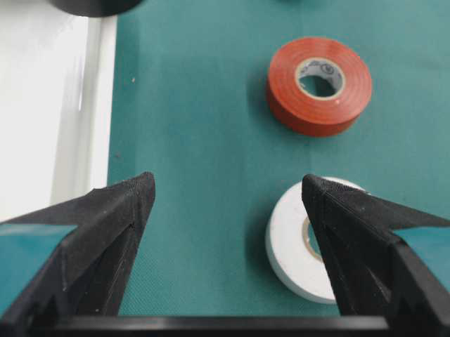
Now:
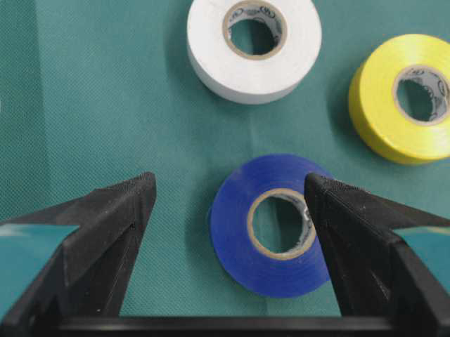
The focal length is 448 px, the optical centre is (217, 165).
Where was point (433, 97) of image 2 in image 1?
out of view
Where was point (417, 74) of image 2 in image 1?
out of view
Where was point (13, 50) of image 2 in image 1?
hidden
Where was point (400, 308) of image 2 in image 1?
on the gripper
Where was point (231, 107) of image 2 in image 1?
[305, 305]
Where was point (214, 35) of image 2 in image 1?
[295, 238]
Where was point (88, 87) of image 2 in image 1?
[173, 275]
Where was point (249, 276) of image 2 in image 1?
out of view
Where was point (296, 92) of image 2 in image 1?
hidden
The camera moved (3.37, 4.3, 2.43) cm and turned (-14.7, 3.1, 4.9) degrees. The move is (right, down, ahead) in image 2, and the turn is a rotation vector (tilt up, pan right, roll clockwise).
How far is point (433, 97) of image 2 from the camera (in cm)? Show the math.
In image 1: out of view, so can't triangulate
Depth ≈ 26.7 cm
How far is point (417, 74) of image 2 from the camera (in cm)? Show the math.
In image 1: out of view, so can't triangulate
Depth ≈ 26.0 cm
